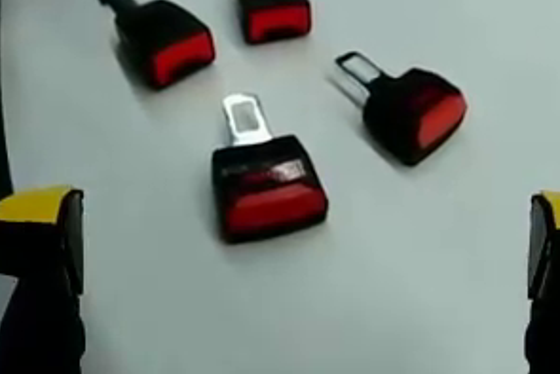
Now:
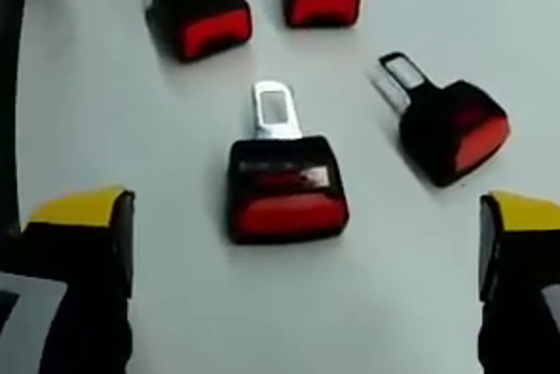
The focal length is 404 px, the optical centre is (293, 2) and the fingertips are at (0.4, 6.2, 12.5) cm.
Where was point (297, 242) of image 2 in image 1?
[284, 234]
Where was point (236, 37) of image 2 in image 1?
[201, 59]
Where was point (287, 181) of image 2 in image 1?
[266, 179]
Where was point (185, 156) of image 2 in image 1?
[171, 172]
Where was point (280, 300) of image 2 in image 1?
[277, 290]
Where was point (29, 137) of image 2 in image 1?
[23, 178]
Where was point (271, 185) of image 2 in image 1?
[253, 185]
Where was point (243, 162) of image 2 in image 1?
[225, 169]
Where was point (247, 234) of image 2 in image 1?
[238, 233]
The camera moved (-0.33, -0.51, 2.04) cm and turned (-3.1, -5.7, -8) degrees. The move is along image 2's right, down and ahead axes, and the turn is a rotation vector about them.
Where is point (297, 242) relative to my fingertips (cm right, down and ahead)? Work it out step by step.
Same point in image 1: (284, 234)
Lens distortion: noticeable, but triangulation still works here
With the camera's turn undone = (284, 234) rotated by (3.1, 5.7, 8) degrees = (294, 205)
Shift in y = 205 - 242 = -37 px
Pixels from centre = 205 - 2 = 203 px
Depth = (focal length * move down - pixels from centre * move ahead) / shift = (404 * (-0.51) - 203 * 2.04) / (-37) = (-206.04 - 414.12) / (-37) = -620.16 / (-37) = 16.8 cm
Right of the camera ~ 0.2 cm
Down from the camera ~ 11.4 cm
Offset = (right, down, depth) - fingertips = (0.2, 11.4, 16.8) - (0.4, 6.2, 12.5) = (-0.2, 5.2, 4.3) cm
Between the fingers? no
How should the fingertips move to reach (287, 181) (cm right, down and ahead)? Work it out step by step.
Same point in image 1: (266, 179)
Lens distortion: noticeable, but triangulation still works here
With the camera's turn undone = (266, 179) rotated by (3.1, 5.7, 8) degrees = (284, 150)
Shift in y = 150 - 181 = -31 px
Pixels from centre = 150 - 2 = 148 px
Depth = (focal length * move down - pixels from centre * move ahead) / shift = (404 * (-0.51) - 148 * 2.04) / (-31) = (-206.04 - 301.92) / (-31) = -507.96 / (-31) = 16.4 cm
Right of the camera ~ -0.3 cm
Down from the camera ~ 7.8 cm
Offset = (right, down, depth) - fingertips = (-0.3, 7.8, 16.4) - (0.4, 6.2, 12.5) = (-0.7, 1.6, 3.9) cm
Between the fingers? no
